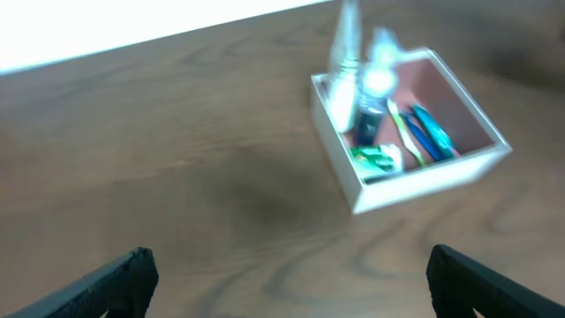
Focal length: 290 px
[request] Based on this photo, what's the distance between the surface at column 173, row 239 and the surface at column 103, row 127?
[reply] 269 mm.
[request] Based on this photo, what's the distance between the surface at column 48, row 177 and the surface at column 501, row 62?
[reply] 837 mm.
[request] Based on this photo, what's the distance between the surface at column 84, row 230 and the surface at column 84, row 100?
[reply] 278 mm.
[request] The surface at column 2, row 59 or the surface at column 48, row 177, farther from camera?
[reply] The surface at column 2, row 59.
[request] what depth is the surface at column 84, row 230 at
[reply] 423 mm.
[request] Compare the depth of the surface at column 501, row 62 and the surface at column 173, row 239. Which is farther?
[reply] The surface at column 501, row 62.
